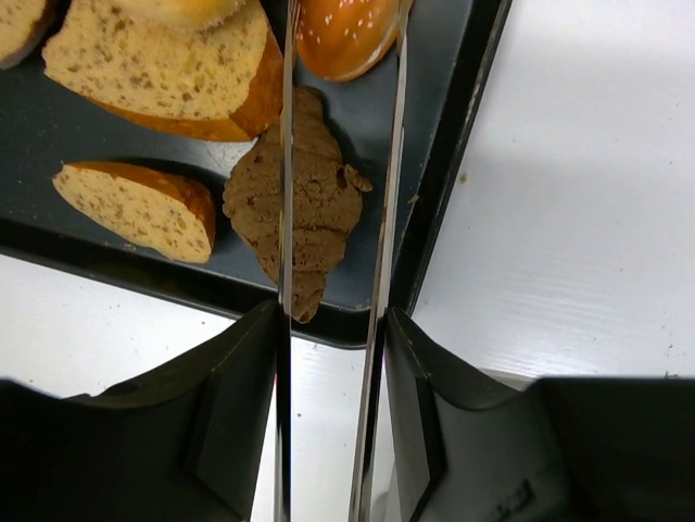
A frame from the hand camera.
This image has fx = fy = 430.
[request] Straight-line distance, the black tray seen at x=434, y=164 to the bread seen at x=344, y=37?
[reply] About 85mm apart.
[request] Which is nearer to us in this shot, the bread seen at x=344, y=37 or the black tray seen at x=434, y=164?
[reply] the bread
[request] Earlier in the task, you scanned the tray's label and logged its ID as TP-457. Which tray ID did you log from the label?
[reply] TP-457
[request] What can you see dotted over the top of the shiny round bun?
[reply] The bun has small pale seeds scattered on its top.
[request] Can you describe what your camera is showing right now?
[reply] A gripper with two thin metal fingers is held over a dark tray of bread pieces, a bun and a brown croissant on a white surface.
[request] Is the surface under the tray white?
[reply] Yes, it's white.
